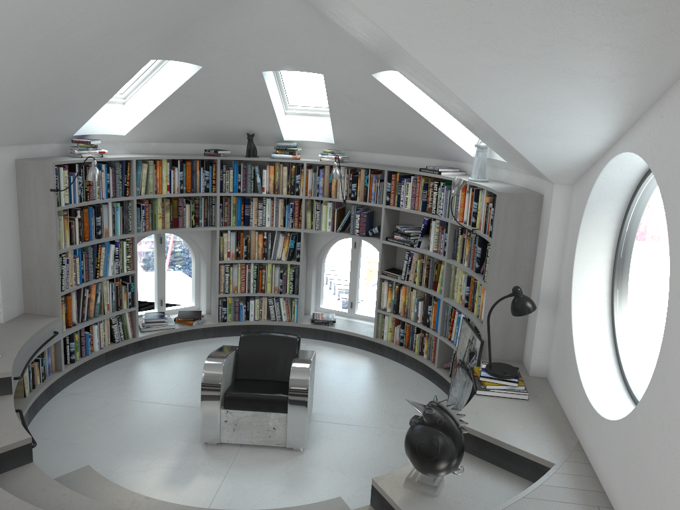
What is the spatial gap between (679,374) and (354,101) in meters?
3.95

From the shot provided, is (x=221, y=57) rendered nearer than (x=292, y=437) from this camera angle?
No

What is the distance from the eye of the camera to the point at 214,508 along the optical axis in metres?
3.87

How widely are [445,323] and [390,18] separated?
12.5ft

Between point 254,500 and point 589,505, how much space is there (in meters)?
2.13

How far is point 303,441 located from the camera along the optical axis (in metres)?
4.53

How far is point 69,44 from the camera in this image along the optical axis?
144 inches

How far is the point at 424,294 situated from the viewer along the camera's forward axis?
19.6 ft

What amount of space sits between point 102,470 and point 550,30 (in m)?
4.00

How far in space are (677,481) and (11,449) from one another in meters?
3.57

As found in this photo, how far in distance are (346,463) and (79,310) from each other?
293 cm

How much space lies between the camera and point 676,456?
7.84 ft

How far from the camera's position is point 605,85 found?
2.75 meters

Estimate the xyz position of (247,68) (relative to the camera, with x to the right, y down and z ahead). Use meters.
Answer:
(-0.85, -1.55, 5.37)

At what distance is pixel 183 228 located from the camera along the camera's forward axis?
6338 millimetres

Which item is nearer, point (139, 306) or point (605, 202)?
point (605, 202)

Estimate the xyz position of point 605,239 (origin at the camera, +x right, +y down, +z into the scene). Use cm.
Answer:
(179, 1, 396)

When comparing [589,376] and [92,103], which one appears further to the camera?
[92,103]

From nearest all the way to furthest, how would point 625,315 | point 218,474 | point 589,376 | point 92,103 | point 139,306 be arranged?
point 589,376, point 218,474, point 92,103, point 139,306, point 625,315

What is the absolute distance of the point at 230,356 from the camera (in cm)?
478

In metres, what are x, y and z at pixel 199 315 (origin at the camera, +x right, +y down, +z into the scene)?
(-1.59, 0.89, 6.65)

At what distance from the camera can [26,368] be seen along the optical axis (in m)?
4.41

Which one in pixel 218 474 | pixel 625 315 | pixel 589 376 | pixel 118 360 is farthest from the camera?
pixel 625 315
